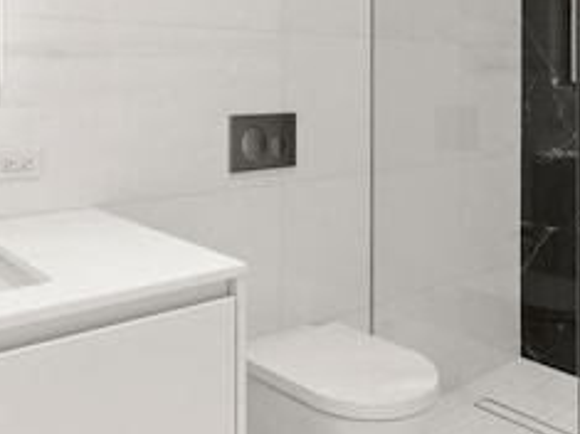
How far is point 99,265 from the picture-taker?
111 centimetres

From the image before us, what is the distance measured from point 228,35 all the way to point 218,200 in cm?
42

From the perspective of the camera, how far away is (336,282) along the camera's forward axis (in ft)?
7.01

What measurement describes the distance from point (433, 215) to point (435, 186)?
0.30 feet

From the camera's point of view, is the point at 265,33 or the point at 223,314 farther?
the point at 265,33

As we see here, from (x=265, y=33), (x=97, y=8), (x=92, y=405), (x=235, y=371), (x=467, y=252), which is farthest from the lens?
(x=467, y=252)

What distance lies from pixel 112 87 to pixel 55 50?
157mm

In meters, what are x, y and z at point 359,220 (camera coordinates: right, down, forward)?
(0.20, 0.00, 2.19)

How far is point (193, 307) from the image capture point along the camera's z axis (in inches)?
43.1

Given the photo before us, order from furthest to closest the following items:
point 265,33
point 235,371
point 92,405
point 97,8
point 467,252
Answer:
point 467,252, point 265,33, point 97,8, point 235,371, point 92,405

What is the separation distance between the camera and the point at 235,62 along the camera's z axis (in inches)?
70.8

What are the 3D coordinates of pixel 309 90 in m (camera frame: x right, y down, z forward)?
(0.05, -0.36, 2.00)

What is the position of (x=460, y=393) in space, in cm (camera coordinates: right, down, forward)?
(50, 52, 224)

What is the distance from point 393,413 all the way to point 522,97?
1.05 m

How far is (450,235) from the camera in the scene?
2216mm

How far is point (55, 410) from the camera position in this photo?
37.0 inches

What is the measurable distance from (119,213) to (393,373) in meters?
0.73

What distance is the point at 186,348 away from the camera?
42.5 inches

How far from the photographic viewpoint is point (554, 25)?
203cm

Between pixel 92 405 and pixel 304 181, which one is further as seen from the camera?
pixel 304 181

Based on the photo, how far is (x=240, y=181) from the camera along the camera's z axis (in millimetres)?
1854

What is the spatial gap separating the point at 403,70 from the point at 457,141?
0.88ft
